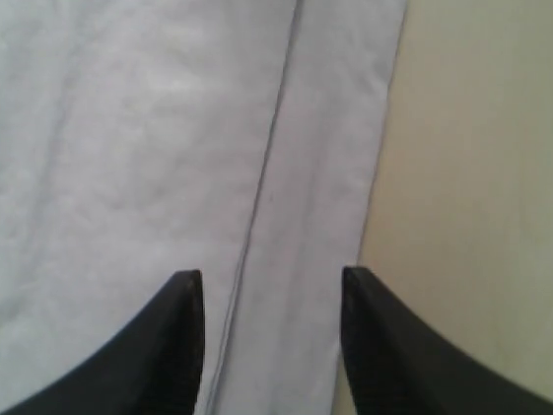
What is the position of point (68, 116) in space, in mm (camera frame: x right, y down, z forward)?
(-104, -45, 239)

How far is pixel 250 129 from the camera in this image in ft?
0.709

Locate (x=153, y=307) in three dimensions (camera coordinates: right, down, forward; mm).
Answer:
(-24, 19, 97)

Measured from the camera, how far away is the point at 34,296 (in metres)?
0.260

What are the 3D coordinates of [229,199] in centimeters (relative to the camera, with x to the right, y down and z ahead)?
(-2.2, -0.4, 22.2)

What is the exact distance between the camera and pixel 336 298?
21.5 cm

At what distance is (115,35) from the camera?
0.229 meters

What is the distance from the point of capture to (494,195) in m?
0.192

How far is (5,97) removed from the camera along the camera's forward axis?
0.797 feet

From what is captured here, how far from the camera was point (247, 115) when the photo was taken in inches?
8.49

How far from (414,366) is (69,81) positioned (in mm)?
221

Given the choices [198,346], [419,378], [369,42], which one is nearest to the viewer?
[419,378]

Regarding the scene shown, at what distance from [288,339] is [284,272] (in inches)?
1.18

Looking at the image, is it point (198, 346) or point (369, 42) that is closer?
point (198, 346)

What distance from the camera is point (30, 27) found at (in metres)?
0.241

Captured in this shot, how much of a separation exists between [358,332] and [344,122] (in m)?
0.120

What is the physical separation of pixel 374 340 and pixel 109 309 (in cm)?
18.4

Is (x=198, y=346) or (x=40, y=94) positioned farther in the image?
(x=40, y=94)

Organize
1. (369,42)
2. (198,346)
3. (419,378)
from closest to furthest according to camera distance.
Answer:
(419,378)
(198,346)
(369,42)

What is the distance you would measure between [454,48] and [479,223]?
2.72 inches

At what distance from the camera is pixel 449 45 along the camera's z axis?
0.622 feet

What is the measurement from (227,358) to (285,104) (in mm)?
120

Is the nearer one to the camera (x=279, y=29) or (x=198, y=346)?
(x=198, y=346)
